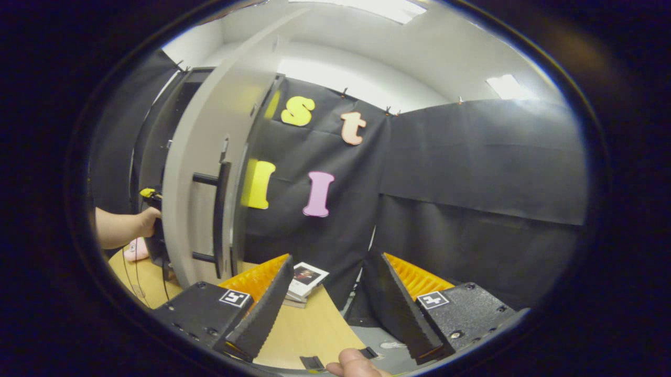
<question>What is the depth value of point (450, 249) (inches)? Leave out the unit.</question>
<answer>25.8</answer>
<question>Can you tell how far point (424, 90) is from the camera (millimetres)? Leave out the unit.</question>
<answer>1326</answer>
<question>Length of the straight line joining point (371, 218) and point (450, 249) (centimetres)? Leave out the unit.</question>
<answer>57.6</answer>
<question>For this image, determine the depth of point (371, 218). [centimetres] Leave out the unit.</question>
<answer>111.8</answer>
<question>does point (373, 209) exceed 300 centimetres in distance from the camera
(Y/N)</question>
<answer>N</answer>
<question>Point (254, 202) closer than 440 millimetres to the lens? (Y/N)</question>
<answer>N</answer>
